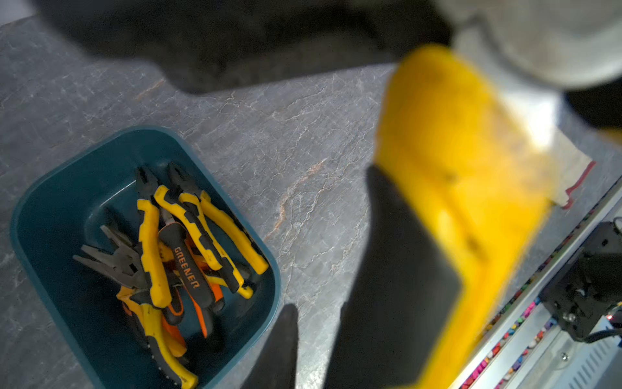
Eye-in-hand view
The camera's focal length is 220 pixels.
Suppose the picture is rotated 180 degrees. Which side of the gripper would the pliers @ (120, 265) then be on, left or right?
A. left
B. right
B
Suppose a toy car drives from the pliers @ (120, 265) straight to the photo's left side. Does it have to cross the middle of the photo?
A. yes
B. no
B
